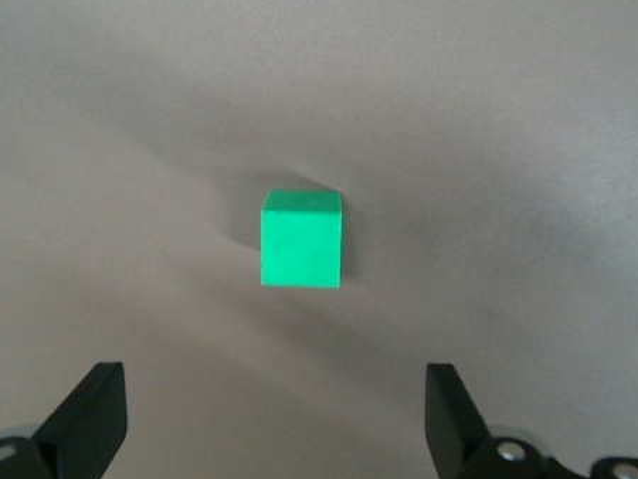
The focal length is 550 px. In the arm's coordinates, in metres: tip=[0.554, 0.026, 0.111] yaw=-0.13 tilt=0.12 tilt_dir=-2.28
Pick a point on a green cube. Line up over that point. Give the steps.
Green cube: at (304, 240)
Going straight down, the gripper lands at: (304, 277)
Gap right in the image ≈ 0.004 m
Gap up in the image ≈ 0.033 m
Image right, in the arm's axes = (cos(yaw), sin(yaw)) = (cos(-0.13), sin(-0.13)) = (0.992, -0.130)
Image up, in the arm's axes = (-sin(yaw), cos(yaw)) = (0.130, 0.992)
Move = gap right × image right + gap up × image up = 0.004 × (0.992, -0.130) + 0.033 × (0.130, 0.992) = (0.008, 0.032) m
Goal = tip + move = (0.554, 0.026) + (0.008, 0.032) = (0.562, 0.058) m
Distance to move = √(0.008² + 0.032²) = 0.033 m
Lined up to begin with (within 0.02 m)? 0.033 ≥ 0.02, so no
